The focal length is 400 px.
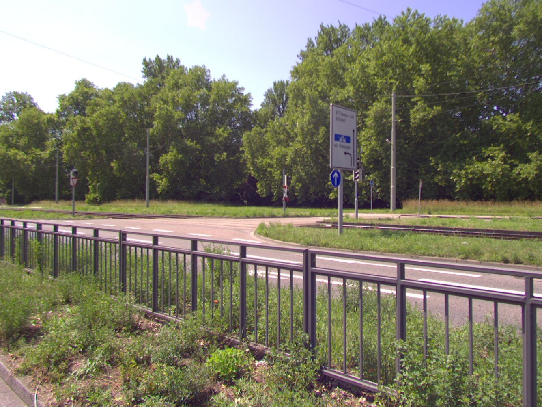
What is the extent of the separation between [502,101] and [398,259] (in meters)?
37.5

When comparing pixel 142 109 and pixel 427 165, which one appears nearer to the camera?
pixel 427 165

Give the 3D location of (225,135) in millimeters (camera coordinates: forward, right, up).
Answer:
(63676, -7176, 10395)

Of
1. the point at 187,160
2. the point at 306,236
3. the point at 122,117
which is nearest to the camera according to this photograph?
the point at 306,236

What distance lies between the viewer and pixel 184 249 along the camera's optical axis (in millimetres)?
12536

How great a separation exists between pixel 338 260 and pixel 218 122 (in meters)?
59.1

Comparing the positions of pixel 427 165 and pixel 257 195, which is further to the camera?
pixel 257 195

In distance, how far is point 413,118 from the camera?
39.9 metres

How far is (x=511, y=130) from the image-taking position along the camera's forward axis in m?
37.8

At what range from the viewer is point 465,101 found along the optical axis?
43075 millimetres

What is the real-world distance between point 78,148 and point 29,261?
65.4m

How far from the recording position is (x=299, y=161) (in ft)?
168

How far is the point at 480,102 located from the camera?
141ft

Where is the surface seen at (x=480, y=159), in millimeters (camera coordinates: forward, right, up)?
(39252, 20669, 4253)

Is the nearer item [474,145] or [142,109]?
[474,145]

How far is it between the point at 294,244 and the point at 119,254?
7056 mm

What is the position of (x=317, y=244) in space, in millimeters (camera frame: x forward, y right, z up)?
(13151, 1512, -1284)

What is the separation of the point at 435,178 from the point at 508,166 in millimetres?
6452

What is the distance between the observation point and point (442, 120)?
43380mm

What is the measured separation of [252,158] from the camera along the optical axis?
5379cm

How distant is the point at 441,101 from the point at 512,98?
670cm

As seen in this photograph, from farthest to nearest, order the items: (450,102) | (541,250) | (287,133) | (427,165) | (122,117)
(122,117) → (287,133) → (450,102) → (427,165) → (541,250)

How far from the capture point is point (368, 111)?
46525 mm
